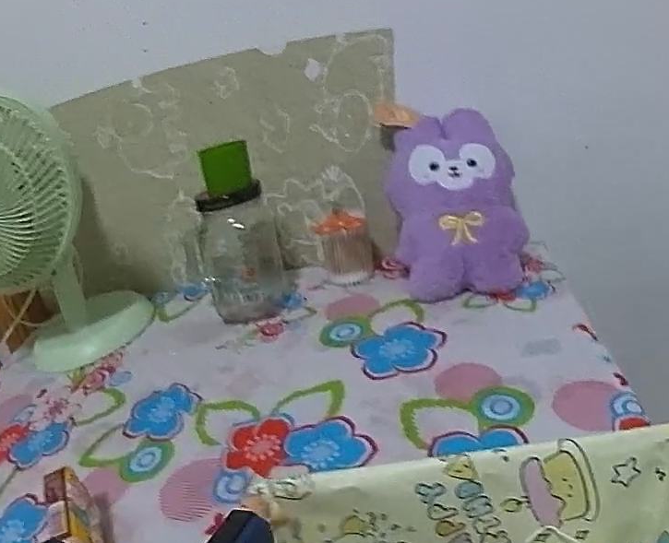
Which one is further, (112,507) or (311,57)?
(311,57)

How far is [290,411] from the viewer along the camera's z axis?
43.9 centimetres

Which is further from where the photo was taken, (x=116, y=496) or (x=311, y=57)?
(x=311, y=57)

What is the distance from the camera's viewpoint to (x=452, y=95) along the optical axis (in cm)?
63.5

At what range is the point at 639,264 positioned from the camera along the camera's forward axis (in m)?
0.683

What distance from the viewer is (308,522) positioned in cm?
22.4

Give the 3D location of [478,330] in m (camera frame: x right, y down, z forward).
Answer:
(0.129, 0.053, 0.496)

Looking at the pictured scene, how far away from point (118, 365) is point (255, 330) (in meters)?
0.159

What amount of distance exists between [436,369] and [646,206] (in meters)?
0.410

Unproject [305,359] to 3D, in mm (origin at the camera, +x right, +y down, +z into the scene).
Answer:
(-26, 77, 508)

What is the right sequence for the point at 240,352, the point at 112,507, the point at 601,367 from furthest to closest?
the point at 240,352
the point at 601,367
the point at 112,507

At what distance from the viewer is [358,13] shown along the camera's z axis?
24.09 inches

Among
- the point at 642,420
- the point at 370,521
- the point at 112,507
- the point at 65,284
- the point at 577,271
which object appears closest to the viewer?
the point at 370,521

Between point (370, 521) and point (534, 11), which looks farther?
point (534, 11)

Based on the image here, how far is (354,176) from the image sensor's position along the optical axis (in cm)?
68.5

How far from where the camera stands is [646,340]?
0.724m

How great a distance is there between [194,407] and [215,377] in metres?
0.043

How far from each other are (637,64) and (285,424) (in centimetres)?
56.6

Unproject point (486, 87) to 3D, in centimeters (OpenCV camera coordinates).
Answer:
(16.6, -22.0, 62.7)

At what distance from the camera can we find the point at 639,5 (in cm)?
56.1

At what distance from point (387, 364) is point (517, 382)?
113 mm

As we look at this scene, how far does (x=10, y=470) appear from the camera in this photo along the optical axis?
0.441m

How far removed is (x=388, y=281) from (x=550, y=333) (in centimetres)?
21.2
